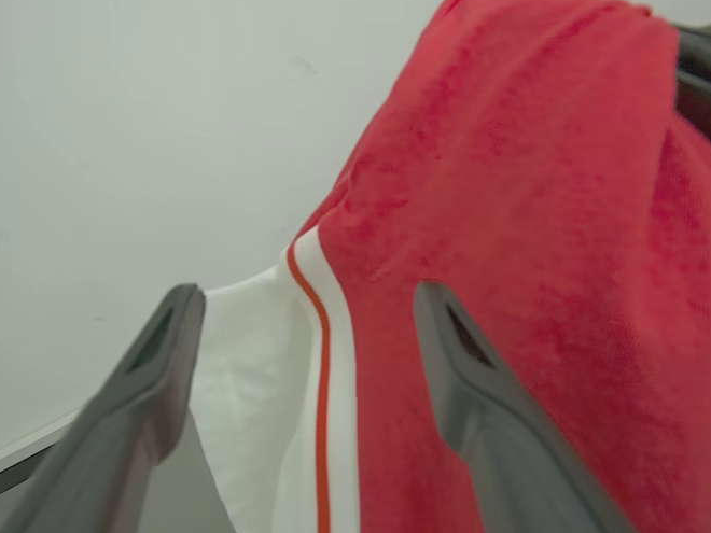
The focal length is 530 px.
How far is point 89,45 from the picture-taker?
49.6cm

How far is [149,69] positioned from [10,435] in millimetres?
495

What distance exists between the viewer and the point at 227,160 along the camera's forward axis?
65.2cm

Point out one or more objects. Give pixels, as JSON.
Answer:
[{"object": "clothing", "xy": [554, 202]}]

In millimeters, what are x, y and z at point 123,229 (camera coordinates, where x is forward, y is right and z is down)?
(605, -279, -44)

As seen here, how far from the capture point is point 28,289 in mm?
564

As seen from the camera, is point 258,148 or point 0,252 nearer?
point 0,252

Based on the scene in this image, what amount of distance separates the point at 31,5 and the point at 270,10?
258mm

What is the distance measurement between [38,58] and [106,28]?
7.3 cm

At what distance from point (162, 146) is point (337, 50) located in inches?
10.33

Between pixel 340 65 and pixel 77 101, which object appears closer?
pixel 77 101

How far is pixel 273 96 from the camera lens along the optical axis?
0.651 m

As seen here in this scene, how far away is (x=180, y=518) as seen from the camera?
653mm

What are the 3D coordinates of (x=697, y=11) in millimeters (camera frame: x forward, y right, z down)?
(1191, 743, -557)

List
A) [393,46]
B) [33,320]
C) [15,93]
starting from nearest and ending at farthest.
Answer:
[15,93], [33,320], [393,46]

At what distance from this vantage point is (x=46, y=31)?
46.7 centimetres

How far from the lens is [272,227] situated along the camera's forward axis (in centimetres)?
74.5

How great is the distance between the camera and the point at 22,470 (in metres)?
0.650
